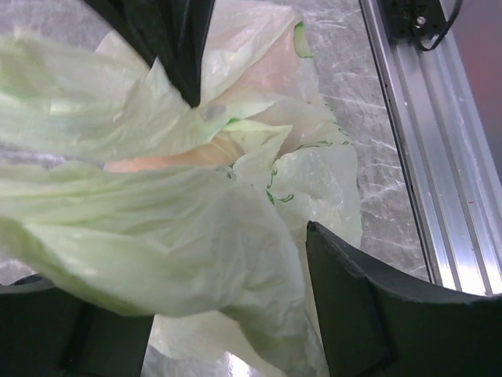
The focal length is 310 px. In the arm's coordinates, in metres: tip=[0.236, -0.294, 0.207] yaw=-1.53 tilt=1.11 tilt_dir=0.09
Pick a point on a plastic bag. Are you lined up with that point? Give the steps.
Plastic bag: at (112, 109)
Where the gripper would land if it went straight down: (262, 246)
Gap right in the image ~ -0.062 m
Gap up in the image ~ 0.056 m
Image right, in the arm's axes = (cos(yaw), sin(yaw)) = (cos(-1.53), sin(-1.53)) = (0.041, -0.999)
Image up, in the arm's axes = (-sin(yaw), cos(yaw)) = (0.999, 0.041)
Move = gap right * image right + gap up * image up = -0.062 * (0.041, -0.999) + 0.056 * (0.999, 0.041) = (0.053, 0.064) m
Target = tip + move = (0.236, -0.294) + (0.053, 0.064) = (0.289, -0.230) m
Distance to move = sqrt(0.053**2 + 0.064**2) = 0.083 m
Lined up (within 0.02 m)? 0.083 >= 0.02, so no
